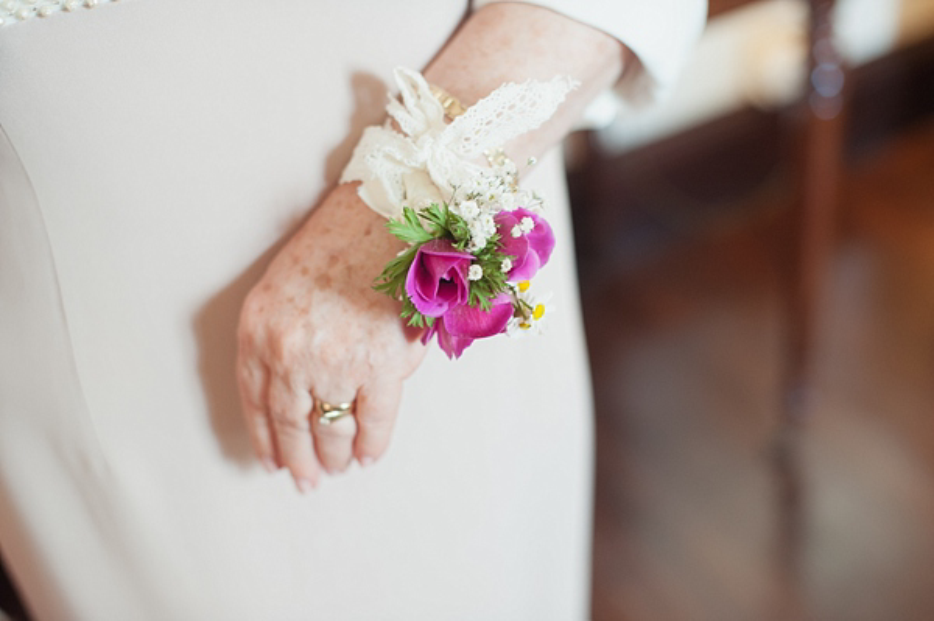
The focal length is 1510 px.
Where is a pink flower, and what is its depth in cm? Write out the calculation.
Position in the image: (469, 326)
Opposite edges: (422, 341), (511, 307)
Apparent size = √((511 - 422)² + (341 - 307)²) = 95 px
Physical size ≈ 4.5 cm
Depth = focal length × physical size / apparent size = 1510 × 4.5 / 95 = 71.5 cm
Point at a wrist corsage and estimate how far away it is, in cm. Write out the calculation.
Position in the image: (459, 209)
Opposite edges: (447, 94), (459, 355)
Apparent size = √((459 - 447)² + (355 - 94)²) = 261 px
Physical size ≈ 12.3 cm
Depth = focal length × physical size / apparent size = 1510 × 12.3 / 261 = 71.2 cm
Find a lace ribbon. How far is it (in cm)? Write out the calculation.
Position in the image: (441, 142)
Opposite edges: (341, 182), (572, 80)
Apparent size = √((572 - 341)² + (182 - 80)²) = 253 px
Physical size ≈ 12.3 cm
Depth = focal length × physical size / apparent size = 1510 × 12.3 / 253 = 73.4 cm
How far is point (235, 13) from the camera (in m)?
0.71
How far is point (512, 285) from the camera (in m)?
0.71
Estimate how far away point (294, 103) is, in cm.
74.3
